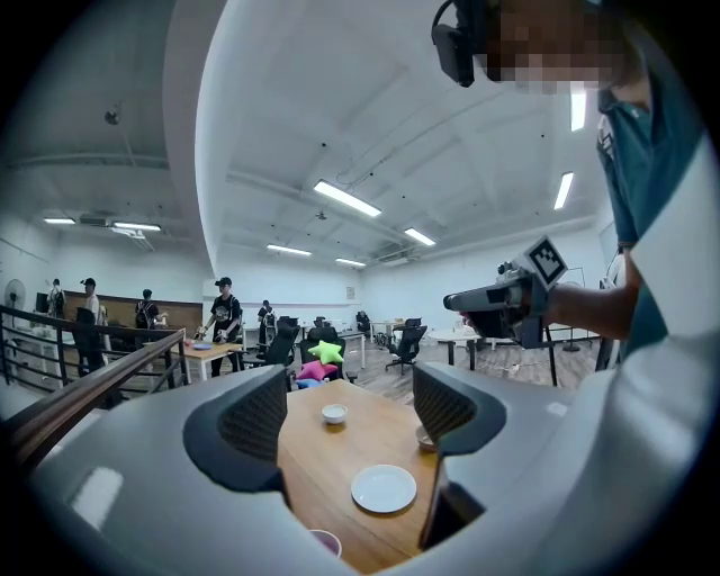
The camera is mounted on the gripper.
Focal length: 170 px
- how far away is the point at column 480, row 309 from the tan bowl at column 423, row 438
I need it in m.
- 0.53 m
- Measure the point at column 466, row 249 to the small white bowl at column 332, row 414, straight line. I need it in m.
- 5.66 m
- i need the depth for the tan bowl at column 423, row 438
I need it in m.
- 0.43 m
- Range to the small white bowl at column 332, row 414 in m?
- 0.61 m
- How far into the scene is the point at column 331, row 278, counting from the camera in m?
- 6.91 m
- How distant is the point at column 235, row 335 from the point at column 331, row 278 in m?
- 4.80 m
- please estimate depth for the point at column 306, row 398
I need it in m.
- 0.78 m
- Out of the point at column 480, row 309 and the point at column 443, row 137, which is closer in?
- The point at column 480, row 309
